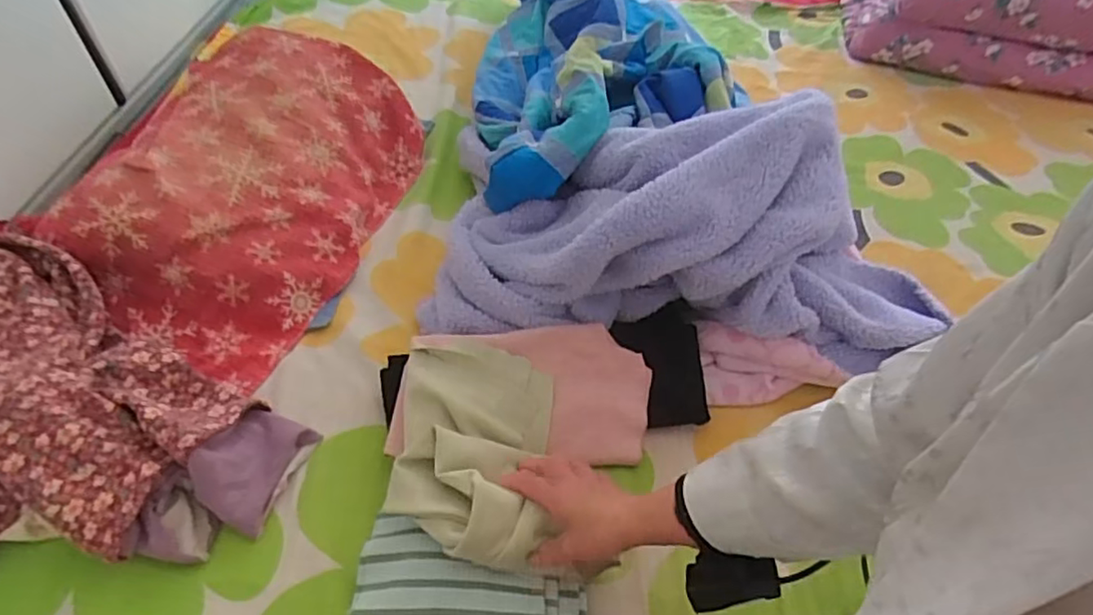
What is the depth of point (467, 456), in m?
0.585
